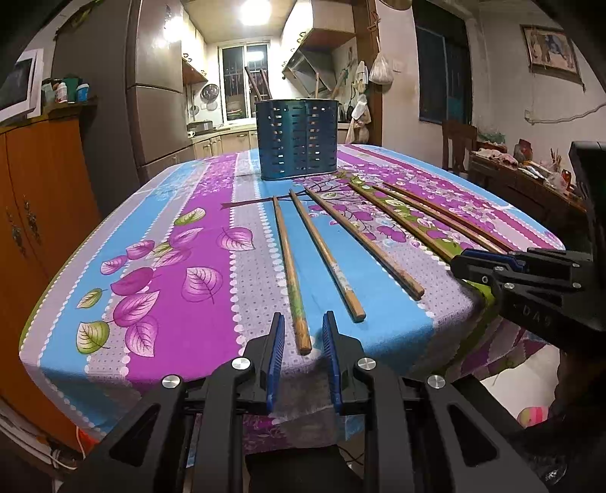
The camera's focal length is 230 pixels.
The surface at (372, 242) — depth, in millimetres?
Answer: 199 millimetres.
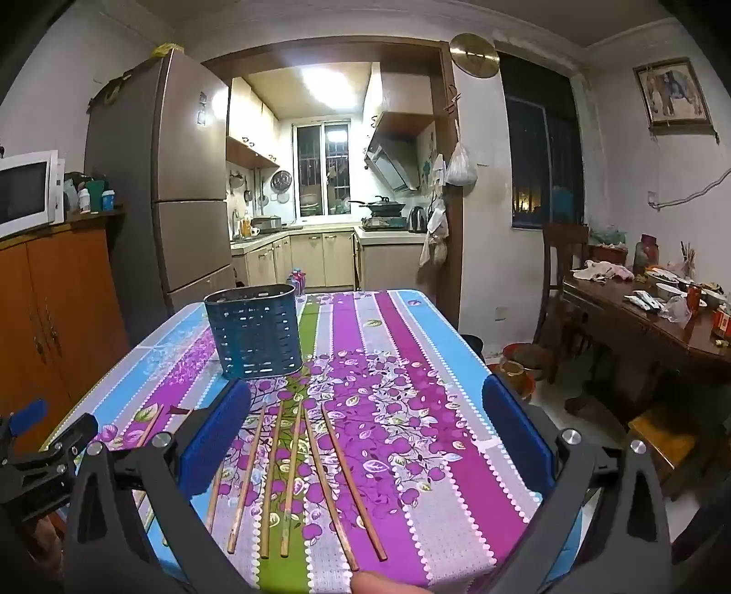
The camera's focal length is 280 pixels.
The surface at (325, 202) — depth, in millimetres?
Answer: 3642 millimetres.
